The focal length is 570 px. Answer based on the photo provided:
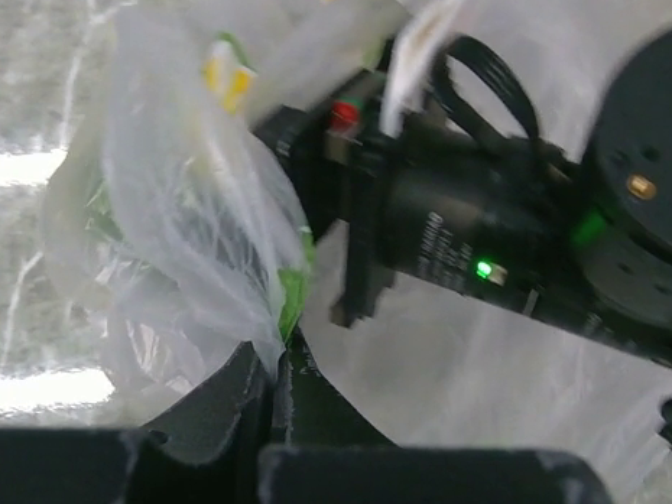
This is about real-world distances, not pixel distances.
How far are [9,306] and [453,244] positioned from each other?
25.8cm

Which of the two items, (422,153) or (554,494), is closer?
(554,494)

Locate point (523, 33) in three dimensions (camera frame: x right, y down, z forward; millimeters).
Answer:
(116, -136, 361)

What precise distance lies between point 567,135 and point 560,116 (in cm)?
1.3

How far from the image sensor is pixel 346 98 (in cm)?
17.9

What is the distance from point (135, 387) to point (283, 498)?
0.32m

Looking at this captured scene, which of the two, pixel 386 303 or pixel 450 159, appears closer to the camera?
pixel 450 159

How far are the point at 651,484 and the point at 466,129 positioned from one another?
0.37 metres

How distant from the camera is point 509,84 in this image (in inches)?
7.33

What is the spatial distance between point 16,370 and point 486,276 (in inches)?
10.69

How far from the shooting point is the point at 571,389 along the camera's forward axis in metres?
0.40

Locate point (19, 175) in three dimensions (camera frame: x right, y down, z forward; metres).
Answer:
(-0.179, -0.043, 0.310)

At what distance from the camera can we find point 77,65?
31.5 cm

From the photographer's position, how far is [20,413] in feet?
1.03

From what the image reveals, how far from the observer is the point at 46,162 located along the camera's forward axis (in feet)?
1.03

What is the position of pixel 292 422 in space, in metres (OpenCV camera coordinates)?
(-0.006, 0.025, 0.082)

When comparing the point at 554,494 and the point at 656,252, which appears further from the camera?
the point at 656,252

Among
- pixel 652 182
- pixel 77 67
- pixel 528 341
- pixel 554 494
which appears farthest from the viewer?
pixel 528 341

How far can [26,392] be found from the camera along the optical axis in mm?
316

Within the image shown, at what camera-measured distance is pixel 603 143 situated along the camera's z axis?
11.8cm

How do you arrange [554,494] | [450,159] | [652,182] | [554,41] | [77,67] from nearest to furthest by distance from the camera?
[554,494]
[652,182]
[450,159]
[77,67]
[554,41]

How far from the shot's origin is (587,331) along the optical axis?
19.0cm

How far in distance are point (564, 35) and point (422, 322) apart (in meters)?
0.20
